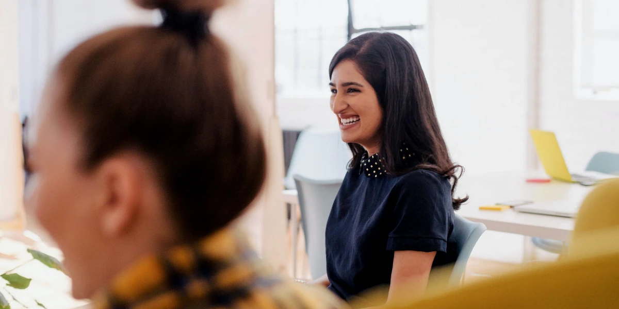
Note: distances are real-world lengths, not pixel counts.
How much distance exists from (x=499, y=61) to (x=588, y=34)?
0.63 meters

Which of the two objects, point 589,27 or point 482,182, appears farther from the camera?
point 589,27

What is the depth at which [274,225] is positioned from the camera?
3.54 metres

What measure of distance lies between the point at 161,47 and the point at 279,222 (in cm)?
301

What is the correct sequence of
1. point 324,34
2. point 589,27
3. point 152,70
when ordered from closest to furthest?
point 152,70 → point 589,27 → point 324,34

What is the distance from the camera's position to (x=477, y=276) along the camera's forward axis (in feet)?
1.46

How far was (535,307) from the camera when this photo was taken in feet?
1.39

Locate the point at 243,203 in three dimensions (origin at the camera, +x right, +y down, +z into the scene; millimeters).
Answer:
(-65, 48, 599)

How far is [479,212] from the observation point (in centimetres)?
225

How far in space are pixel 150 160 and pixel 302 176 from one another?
6.86 feet

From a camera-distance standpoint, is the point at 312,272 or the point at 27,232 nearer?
the point at 312,272

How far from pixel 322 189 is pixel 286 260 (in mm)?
1329

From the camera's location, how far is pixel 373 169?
165cm

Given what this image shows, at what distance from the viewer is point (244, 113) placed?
58cm

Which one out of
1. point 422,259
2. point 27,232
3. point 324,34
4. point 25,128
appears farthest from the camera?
point 324,34

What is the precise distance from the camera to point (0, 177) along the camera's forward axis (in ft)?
17.3

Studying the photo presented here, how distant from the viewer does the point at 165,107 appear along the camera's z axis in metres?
0.55

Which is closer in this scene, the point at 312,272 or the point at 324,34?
the point at 312,272

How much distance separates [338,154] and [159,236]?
13.3ft

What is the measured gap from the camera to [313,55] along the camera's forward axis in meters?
6.27

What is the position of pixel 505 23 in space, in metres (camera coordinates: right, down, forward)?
(1.45, -0.97, 4.52)

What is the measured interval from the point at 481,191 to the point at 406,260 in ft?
4.79

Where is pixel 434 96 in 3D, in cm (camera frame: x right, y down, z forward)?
(102, -47, 500)
